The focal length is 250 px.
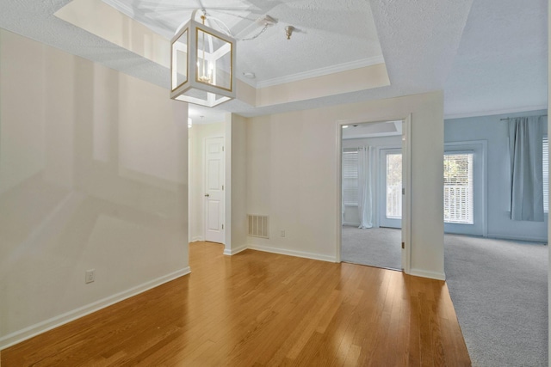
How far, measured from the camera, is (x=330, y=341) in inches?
77.7

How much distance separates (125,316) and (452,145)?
22.6ft

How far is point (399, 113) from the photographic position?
345cm

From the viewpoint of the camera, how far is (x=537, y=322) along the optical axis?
2270mm

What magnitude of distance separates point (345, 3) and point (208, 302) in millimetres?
3045

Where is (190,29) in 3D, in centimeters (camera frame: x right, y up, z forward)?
(-52, 94, 152)

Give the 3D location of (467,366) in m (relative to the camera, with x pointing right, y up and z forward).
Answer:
(1.32, -1.26, 1.72)

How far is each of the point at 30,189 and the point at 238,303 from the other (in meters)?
2.08

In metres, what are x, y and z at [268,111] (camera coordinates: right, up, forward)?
(-0.12, 1.22, 4.20)

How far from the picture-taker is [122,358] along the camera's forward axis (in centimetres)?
178

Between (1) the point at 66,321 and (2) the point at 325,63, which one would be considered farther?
(2) the point at 325,63

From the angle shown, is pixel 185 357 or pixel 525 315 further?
pixel 525 315

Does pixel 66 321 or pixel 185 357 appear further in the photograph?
pixel 66 321

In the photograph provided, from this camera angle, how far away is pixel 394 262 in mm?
3834

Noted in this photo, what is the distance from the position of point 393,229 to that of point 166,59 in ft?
20.2

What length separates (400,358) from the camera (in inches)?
70.2

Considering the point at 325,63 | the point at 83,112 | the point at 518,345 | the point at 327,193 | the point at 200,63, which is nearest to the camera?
the point at 200,63

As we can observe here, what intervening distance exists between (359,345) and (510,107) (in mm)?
6017

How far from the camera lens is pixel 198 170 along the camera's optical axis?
541 cm

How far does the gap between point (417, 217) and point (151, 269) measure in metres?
3.47

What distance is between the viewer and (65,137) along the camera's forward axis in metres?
2.26

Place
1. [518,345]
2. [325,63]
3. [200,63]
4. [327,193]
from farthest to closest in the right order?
[327,193]
[325,63]
[518,345]
[200,63]

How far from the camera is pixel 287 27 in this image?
2.35 meters
